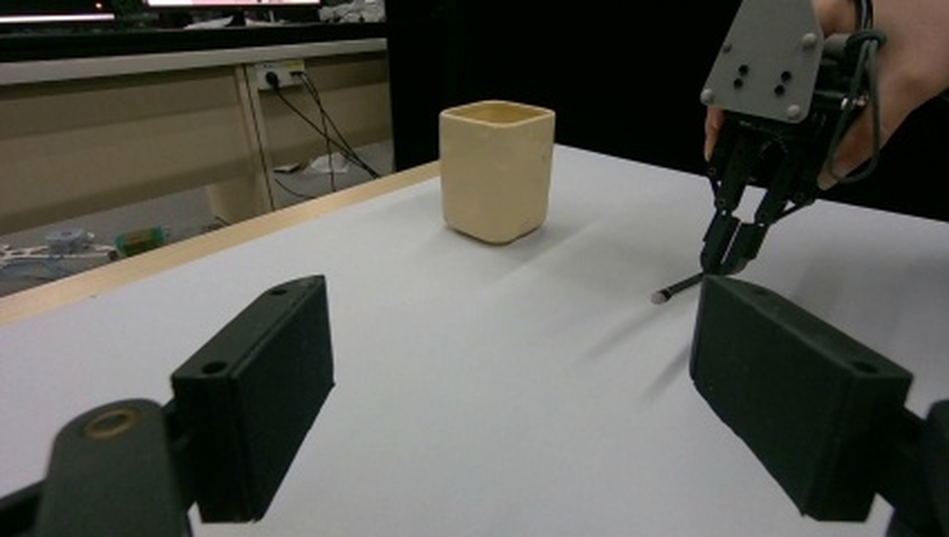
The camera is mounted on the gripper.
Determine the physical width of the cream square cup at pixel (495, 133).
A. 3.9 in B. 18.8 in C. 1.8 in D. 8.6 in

A

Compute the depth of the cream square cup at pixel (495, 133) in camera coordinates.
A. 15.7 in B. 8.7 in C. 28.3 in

A

